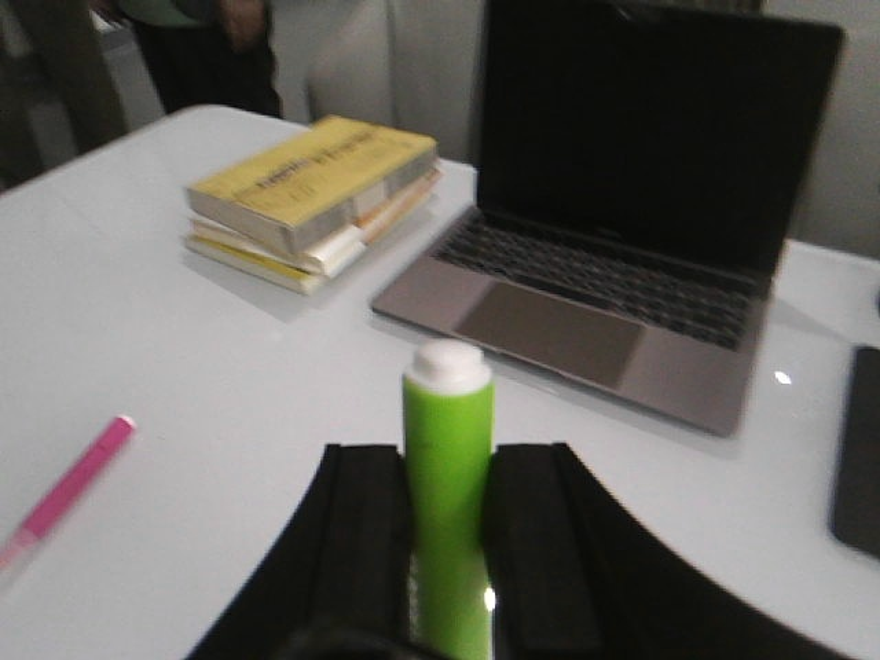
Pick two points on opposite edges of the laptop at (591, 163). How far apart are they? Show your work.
Physical span ≈ 30.2 cm
Edge pixels: (478, 123), (786, 234)
Span in pixels = √((786 - 478)² + (234 - 123)²) = 327 px
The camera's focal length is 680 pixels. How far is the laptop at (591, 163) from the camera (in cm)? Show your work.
Distance = focal length · physical span / span in pixels = 680 · 30.2 / 327 = 62.8 cm
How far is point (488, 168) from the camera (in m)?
0.700
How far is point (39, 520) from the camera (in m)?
0.410
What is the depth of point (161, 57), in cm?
144.3
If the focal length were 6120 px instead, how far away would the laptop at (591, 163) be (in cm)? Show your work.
Distance = focal length · physical span / span in pixels = 6120 · 30.2 / 327 = 565.2 cm
